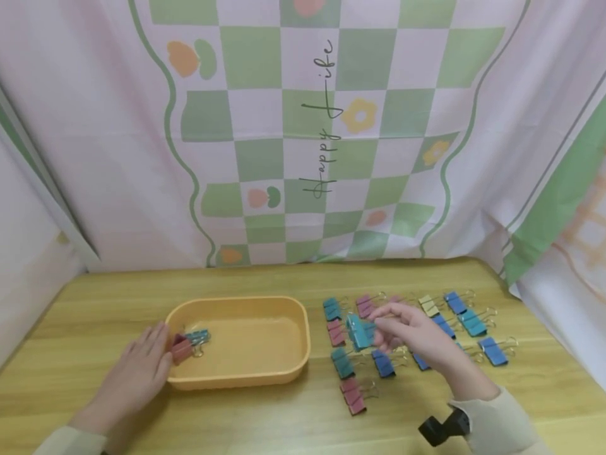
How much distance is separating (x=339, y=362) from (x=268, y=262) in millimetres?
304

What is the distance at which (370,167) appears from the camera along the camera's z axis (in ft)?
1.858

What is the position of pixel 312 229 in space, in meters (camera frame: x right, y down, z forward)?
(0.020, 0.004, 0.663)

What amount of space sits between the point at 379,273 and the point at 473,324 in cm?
22.0

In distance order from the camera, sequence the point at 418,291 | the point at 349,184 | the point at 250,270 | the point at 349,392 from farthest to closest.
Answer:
the point at 250,270 → the point at 418,291 → the point at 349,184 → the point at 349,392

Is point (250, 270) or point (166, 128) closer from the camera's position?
point (166, 128)

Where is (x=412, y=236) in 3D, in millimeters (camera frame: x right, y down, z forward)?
(251, 23, 685)

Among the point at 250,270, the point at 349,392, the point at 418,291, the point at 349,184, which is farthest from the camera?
the point at 250,270

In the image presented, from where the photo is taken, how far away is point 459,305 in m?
0.628

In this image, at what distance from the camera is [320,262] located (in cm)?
75.9

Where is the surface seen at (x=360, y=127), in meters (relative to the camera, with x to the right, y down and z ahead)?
(0.097, -0.187, 0.506)

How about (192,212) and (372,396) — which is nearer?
(372,396)

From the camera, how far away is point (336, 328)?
1.895ft

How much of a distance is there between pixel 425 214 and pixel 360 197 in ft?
0.532

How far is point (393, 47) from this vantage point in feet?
1.441

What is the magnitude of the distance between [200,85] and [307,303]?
483mm

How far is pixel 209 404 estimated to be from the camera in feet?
1.530

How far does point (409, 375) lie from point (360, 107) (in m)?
0.505

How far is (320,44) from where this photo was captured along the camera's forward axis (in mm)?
425

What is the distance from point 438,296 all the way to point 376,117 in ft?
1.410

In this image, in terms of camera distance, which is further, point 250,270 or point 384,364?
point 250,270

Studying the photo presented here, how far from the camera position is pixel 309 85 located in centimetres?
46.3

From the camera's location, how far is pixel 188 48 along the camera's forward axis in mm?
417
